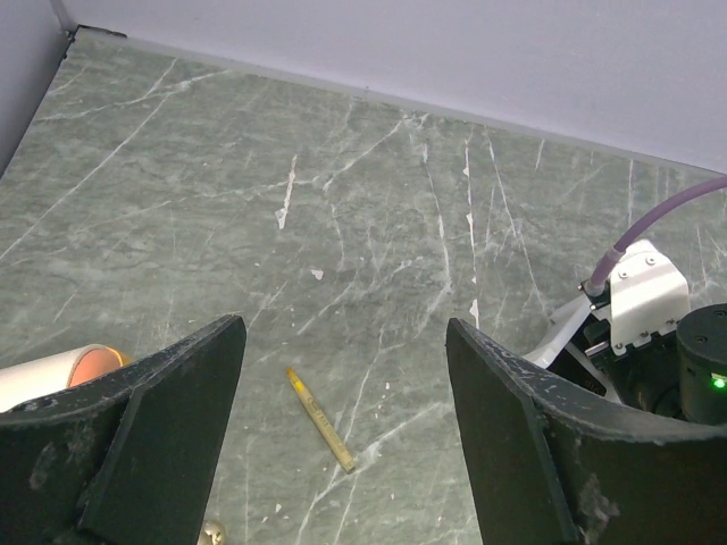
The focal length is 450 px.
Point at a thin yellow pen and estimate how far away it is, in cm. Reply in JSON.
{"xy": [307, 397], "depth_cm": 40.9}
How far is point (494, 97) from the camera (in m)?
0.614
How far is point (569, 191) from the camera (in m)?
0.611
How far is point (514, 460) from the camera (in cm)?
8.6
